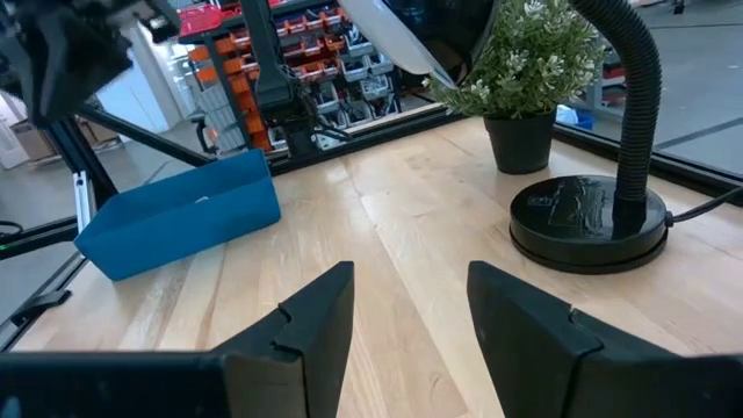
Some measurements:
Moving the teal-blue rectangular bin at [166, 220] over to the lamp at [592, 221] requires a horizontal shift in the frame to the right.
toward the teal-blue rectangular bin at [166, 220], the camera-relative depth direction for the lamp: farther
